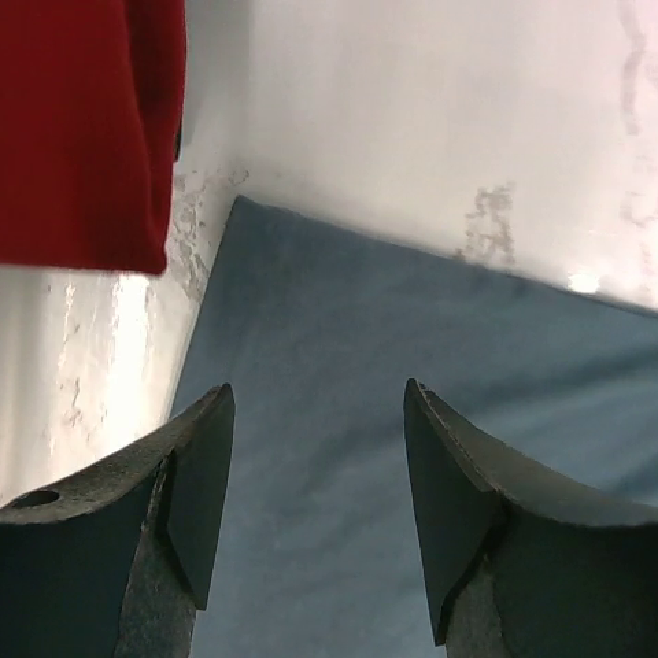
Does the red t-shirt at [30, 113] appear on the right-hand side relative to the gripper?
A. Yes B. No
B
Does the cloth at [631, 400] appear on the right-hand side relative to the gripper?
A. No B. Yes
B
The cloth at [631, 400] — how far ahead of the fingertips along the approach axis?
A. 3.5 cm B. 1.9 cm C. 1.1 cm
A
